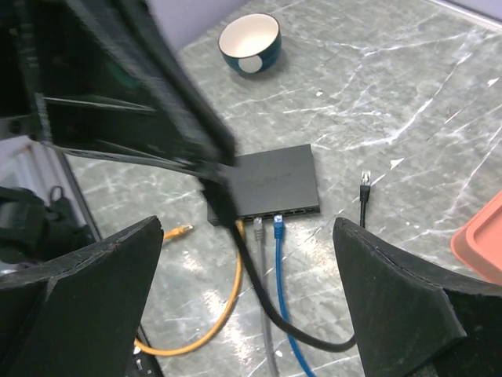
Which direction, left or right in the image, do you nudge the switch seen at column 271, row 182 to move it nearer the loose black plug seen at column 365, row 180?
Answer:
right
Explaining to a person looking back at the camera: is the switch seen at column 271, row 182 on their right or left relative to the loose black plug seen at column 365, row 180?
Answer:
right
